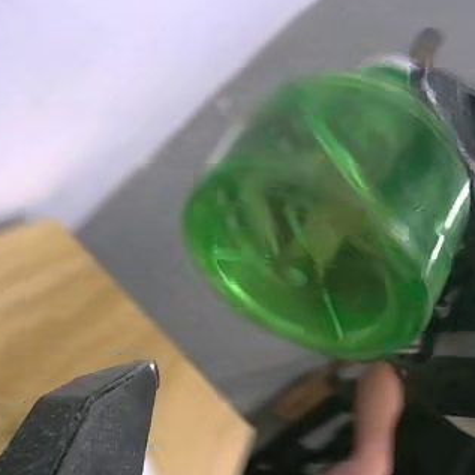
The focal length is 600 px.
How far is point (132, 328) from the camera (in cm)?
54.9
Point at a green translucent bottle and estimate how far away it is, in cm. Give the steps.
Pixel: (324, 225)
Endpoints: (259, 321), (427, 108)
Size in the image = √((427 − 259)² + (321 − 108)²) = 271 px
True size ≈ 4.3 cm
Depth = focal length × true size / size in the image = 600 × 4.3 / 271 = 9.5 cm
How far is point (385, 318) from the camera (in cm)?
9.5
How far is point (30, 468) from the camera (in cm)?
6.6
